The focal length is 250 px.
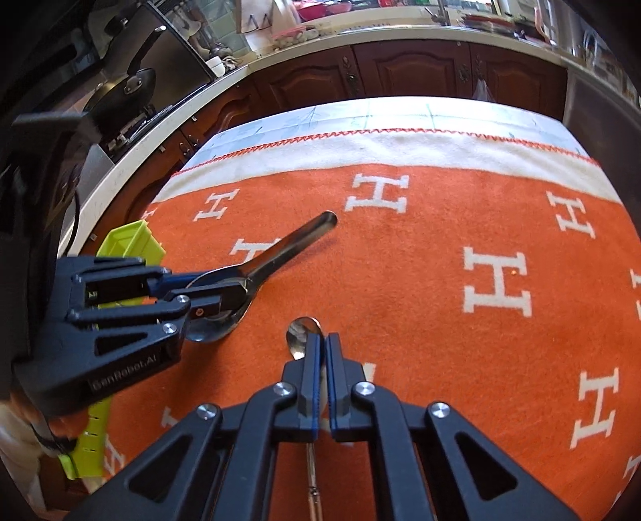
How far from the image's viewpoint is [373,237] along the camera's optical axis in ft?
0.517

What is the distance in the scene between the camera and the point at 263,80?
62.0cm

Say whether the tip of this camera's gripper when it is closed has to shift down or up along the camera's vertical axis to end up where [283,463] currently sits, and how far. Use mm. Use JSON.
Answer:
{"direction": "down", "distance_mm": 62}

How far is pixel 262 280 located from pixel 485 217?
16.3 centimetres

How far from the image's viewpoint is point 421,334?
0.118 m

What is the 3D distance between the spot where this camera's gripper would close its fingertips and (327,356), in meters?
0.026

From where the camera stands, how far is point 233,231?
8.19 inches

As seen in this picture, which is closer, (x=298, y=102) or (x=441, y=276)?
(x=441, y=276)

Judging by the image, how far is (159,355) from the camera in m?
0.086

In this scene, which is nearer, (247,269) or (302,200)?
(247,269)

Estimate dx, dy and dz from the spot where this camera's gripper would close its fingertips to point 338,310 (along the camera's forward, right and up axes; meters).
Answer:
(0.010, 0.009, 0.017)

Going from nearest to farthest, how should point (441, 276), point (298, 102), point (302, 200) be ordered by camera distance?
point (441, 276)
point (302, 200)
point (298, 102)

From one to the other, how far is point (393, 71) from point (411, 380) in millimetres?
813

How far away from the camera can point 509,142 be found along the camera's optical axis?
172 millimetres

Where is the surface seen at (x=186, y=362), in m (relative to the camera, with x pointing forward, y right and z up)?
(0.151, -0.097, -0.062)

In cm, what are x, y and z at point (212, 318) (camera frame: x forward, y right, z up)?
(14.7, -7.1, -2.7)

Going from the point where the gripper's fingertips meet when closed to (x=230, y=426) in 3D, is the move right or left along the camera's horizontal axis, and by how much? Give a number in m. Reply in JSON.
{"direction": "left", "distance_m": 0.030}

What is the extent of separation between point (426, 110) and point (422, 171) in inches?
5.97

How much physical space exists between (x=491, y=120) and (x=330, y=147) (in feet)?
0.706

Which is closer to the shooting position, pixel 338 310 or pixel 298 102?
pixel 338 310

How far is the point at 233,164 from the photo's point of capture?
11.25 inches

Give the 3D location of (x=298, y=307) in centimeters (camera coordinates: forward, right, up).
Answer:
(14.8, -1.4, -1.9)

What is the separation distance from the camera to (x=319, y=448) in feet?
0.333

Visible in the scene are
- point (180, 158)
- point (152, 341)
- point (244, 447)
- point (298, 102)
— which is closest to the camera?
point (244, 447)

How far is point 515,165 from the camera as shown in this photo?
6.08 inches

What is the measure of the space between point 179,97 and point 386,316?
1.020 m

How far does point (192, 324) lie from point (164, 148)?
0.471 metres
